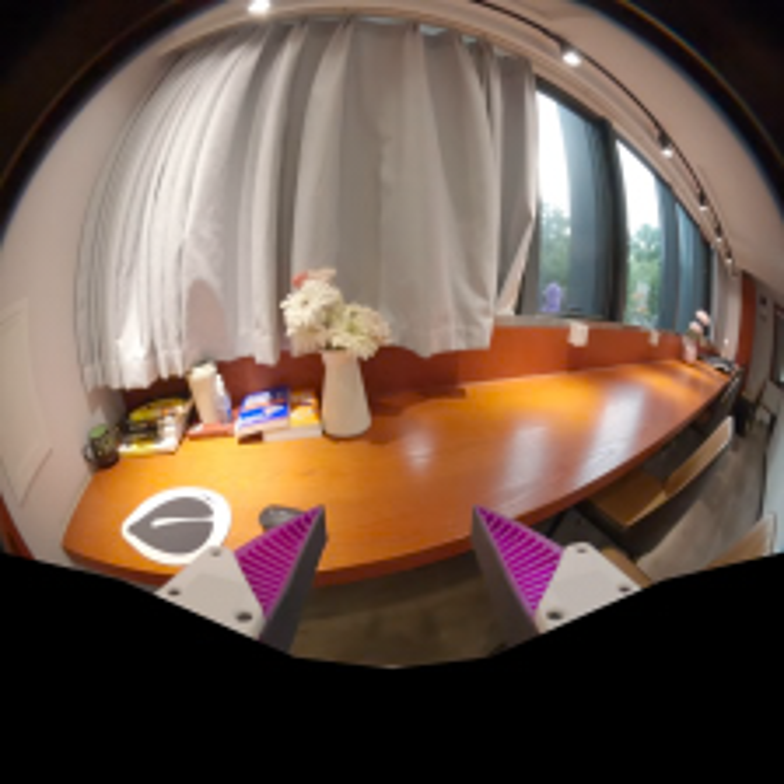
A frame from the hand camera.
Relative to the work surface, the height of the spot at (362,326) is 27.6cm.
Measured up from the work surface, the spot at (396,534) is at 0.0cm.
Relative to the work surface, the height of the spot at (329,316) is 29.9cm.
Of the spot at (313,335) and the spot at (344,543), the spot at (313,335) is higher.
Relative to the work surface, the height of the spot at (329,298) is 33.8cm.
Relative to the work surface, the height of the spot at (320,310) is 31.6cm.
